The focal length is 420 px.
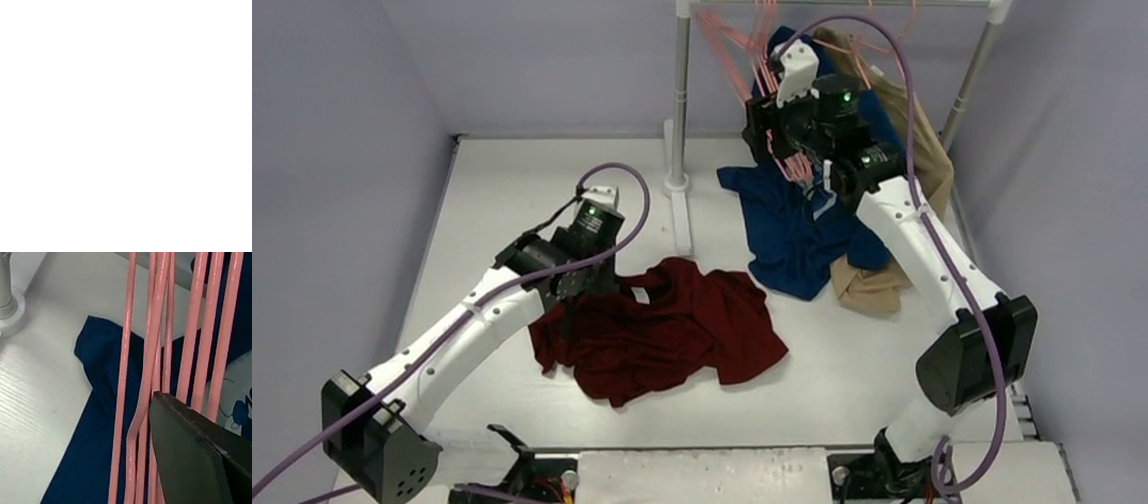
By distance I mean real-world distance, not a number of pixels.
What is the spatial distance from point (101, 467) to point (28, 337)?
0.17 metres

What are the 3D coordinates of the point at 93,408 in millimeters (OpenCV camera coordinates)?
(-36, 33, 466)

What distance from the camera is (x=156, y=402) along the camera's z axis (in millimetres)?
142

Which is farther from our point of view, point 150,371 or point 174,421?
point 150,371

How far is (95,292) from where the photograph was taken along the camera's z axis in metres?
0.51

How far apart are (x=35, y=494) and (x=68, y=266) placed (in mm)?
274

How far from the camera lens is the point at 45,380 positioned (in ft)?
1.53

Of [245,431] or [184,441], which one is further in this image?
[245,431]

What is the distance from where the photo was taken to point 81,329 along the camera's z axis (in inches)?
19.46

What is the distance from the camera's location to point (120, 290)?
1.705 feet

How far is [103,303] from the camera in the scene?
0.51 meters

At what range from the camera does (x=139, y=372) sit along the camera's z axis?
470 mm

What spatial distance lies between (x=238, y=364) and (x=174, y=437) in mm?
338

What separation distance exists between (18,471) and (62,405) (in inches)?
3.30

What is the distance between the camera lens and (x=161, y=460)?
136 mm

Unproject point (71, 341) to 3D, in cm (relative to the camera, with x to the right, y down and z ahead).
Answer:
(-6.4, -4.3, 48.7)

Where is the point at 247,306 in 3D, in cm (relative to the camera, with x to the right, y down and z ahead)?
(11.1, -6.7, 40.6)

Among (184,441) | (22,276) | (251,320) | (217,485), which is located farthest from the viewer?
(22,276)

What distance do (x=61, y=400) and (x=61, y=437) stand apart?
0.135ft

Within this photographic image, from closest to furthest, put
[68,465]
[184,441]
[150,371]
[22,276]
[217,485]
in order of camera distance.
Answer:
[217,485] → [184,441] → [150,371] → [68,465] → [22,276]

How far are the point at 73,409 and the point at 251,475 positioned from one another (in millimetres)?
395

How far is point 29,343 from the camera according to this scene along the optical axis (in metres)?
0.48

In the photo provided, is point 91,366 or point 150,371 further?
point 91,366
